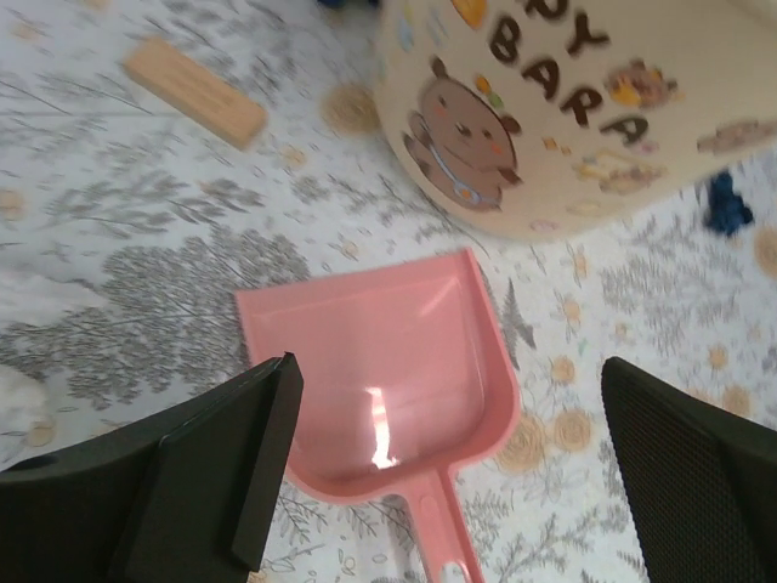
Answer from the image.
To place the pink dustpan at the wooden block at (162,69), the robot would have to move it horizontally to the left in the image.
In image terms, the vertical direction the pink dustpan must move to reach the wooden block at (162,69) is up.
